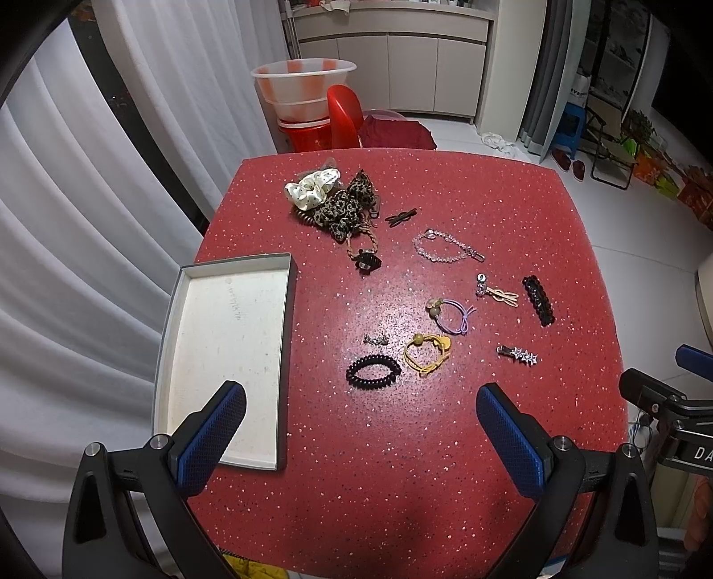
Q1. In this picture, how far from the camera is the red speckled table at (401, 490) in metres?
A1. 0.263m.

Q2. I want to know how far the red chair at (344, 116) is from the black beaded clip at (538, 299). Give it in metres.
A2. 0.766m.

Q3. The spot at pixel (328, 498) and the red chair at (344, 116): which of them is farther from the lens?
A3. The red chair at (344, 116).

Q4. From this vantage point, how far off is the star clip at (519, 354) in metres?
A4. 0.311m.

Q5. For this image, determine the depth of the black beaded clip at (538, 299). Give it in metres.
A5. 0.340m.

